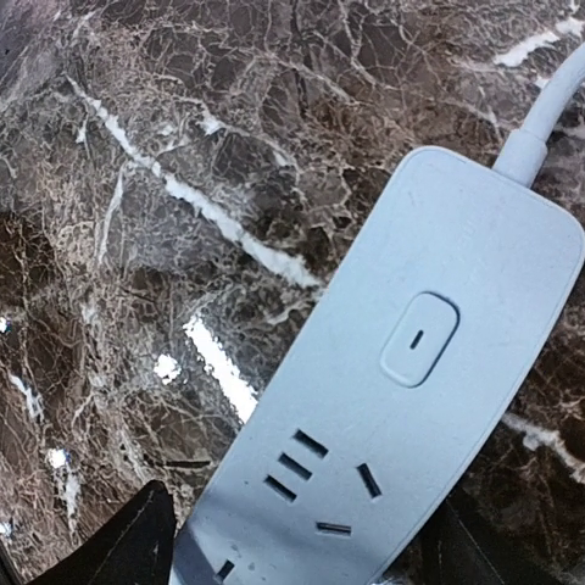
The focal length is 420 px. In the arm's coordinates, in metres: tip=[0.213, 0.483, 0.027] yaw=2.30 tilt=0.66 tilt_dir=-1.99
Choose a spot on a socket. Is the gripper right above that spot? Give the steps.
Socket: at (408, 362)
Going straight down, the gripper lands at: (300, 505)
Offset right in the picture ≈ 0.027 m
Offset up in the picture ≈ 0.035 m
Picture right, in the arm's axes = (cos(yaw), sin(yaw)) = (cos(2.30), sin(2.30)) = (-0.666, 0.746)
Picture up, in the arm's axes = (-sin(yaw), cos(yaw)) = (-0.746, -0.666)
Move = offset right × picture right + offset up × picture up = 0.027 × (-0.666, 0.746) + 0.035 × (-0.746, -0.666) = (-0.044, -0.003) m
Goal = tip + move = (0.213, 0.483) + (-0.044, -0.003) = (0.169, 0.480) m
Length of the move = √((-0.044)² + (-0.003)²) = 0.044 m
Lined up (within 0.02 m)? 0.044 ≥ 0.02, so no
